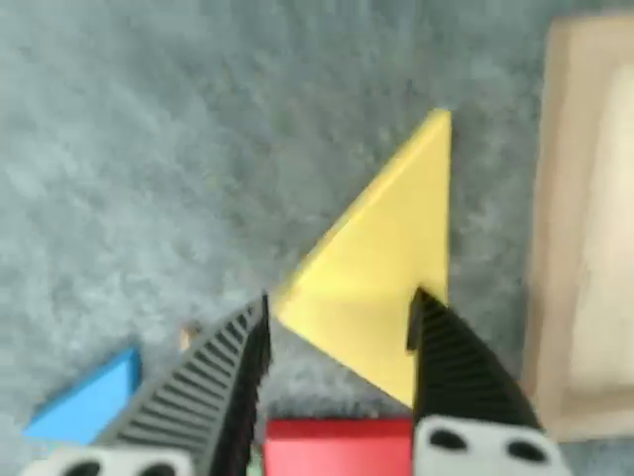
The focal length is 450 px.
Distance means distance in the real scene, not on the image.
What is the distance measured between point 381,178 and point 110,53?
0.071m

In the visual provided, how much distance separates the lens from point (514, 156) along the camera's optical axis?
116mm

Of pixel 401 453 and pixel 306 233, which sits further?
pixel 401 453

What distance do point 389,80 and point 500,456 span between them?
8.2 centimetres

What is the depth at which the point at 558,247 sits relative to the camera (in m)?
0.122

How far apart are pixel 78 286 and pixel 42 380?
39 millimetres

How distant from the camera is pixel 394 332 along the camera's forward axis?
0.426ft

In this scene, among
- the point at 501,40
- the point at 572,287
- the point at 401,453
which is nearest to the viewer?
the point at 501,40

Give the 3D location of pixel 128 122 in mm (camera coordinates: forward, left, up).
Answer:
(110, 46, 29)

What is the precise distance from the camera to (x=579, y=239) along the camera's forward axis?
0.401ft

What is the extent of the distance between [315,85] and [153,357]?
0.095 m

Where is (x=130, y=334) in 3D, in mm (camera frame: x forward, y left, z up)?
(136, 56, -29)

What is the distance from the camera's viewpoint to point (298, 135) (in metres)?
0.112

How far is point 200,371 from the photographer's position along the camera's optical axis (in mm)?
92

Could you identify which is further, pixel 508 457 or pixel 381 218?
pixel 381 218

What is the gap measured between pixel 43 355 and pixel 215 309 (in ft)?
0.185

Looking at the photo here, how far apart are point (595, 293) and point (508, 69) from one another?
73 millimetres

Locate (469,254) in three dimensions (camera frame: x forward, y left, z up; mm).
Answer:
(128, -44, -4)

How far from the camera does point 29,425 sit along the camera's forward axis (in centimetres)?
14.2

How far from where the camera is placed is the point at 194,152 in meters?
0.114

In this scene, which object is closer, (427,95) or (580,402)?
(427,95)

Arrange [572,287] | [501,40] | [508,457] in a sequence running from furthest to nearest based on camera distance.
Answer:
[572,287]
[501,40]
[508,457]

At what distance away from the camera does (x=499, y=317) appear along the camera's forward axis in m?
0.138
